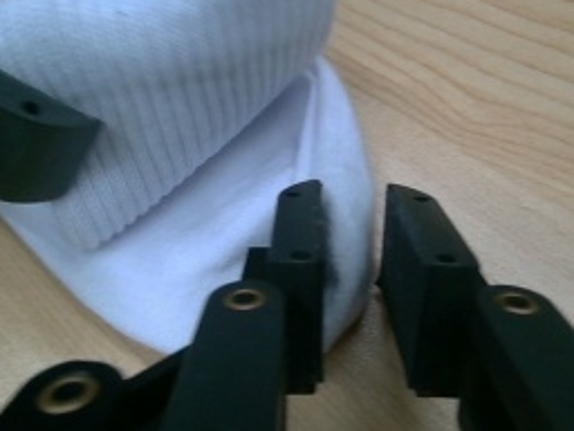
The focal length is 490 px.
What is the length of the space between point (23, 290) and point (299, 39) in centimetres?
8.9

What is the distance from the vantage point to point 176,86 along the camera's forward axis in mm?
103

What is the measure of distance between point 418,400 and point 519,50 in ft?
0.349

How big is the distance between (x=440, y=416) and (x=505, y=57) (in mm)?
104

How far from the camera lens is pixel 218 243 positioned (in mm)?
101

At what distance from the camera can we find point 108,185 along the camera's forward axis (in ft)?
0.361

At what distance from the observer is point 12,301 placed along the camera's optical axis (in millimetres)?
119

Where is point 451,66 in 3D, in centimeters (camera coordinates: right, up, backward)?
(4.9, 4.4, -14.1)

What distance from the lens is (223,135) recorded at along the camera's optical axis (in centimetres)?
10.5

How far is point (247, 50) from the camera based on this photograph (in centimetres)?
10.8

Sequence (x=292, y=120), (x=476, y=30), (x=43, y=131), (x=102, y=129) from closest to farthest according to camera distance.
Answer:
(x=43, y=131) < (x=102, y=129) < (x=292, y=120) < (x=476, y=30)

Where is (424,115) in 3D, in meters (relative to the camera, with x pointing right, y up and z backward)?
(0.038, 0.028, -0.132)

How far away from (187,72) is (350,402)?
76 millimetres

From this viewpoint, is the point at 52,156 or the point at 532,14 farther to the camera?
the point at 532,14

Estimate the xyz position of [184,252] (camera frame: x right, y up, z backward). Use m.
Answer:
(-0.021, -0.008, -0.101)

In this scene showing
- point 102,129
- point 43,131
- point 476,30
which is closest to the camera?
point 43,131

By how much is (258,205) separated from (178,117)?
1.06 inches

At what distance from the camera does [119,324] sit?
95 millimetres

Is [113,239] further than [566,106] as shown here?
No

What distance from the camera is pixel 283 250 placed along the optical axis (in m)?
0.072

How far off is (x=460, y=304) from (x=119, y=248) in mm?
70

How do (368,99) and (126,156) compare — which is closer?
(126,156)

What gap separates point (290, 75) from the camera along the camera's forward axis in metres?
0.109
